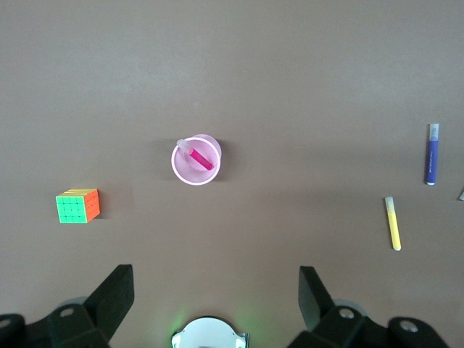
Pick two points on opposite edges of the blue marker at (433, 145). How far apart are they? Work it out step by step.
Physical size ~ 12.9 cm
Edges: (430, 184), (435, 123)
Apparent size = sqrt((435 - 430)**2 + (184 - 123)**2) = 61 px
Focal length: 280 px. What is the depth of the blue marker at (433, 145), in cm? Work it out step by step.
Distance = focal length * physical size / apparent size = 280 * 12.9 / 61 = 59.2 cm
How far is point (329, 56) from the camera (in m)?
0.554
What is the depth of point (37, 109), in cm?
59.4
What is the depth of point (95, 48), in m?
0.563
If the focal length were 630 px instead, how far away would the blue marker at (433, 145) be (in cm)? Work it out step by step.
Distance = focal length * physical size / apparent size = 630 * 12.9 / 61 = 133.2 cm
